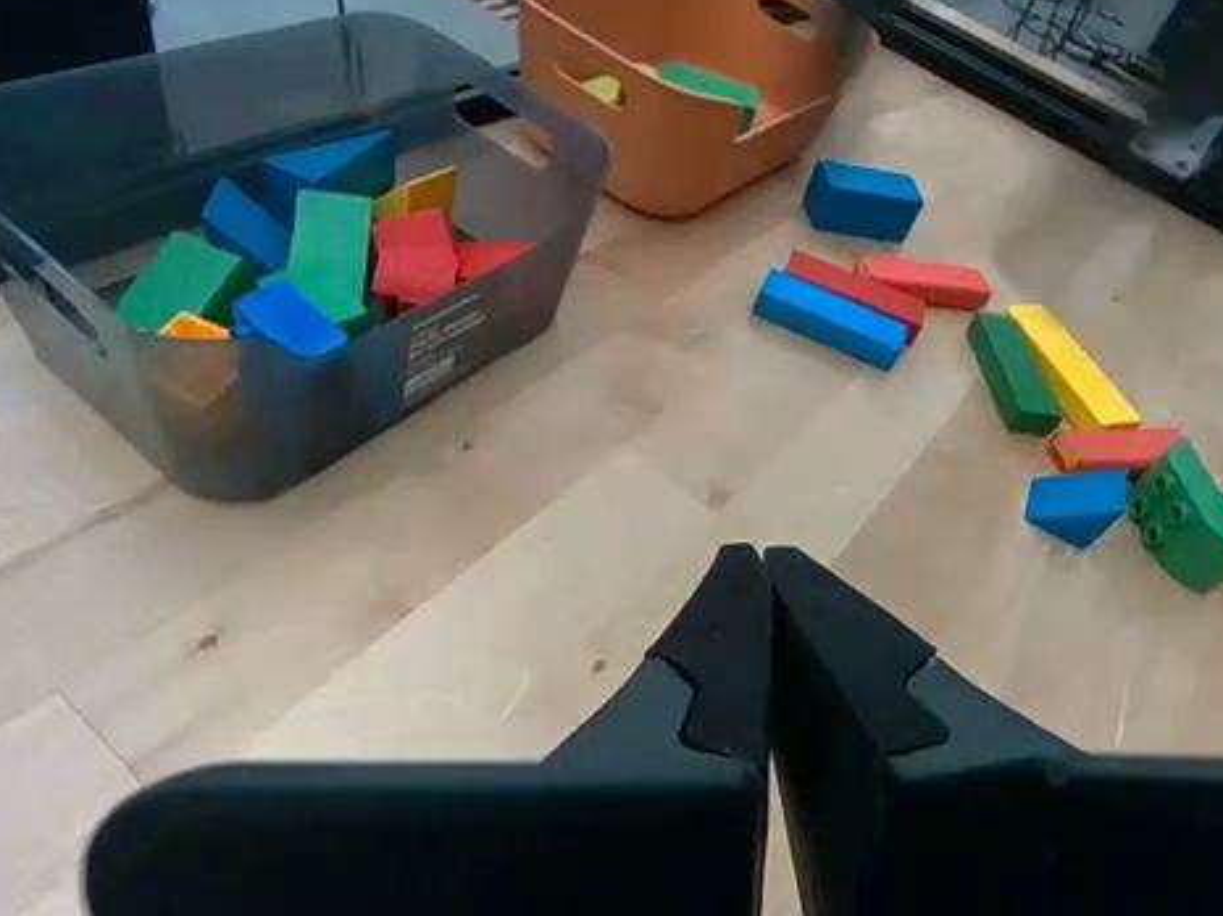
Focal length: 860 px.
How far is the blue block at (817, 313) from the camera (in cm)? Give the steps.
True size: about 7.4 cm
Edge pixels: (760, 288), (900, 349)
Size in the image = sqrt((900 - 760)^2 + (349 - 288)^2) = 153 px
Distance = focal length * true size / size in the image = 860 * 7.4 / 153 = 41.6 cm
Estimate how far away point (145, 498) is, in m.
0.279
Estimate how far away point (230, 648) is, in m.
0.254
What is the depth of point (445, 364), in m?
0.325
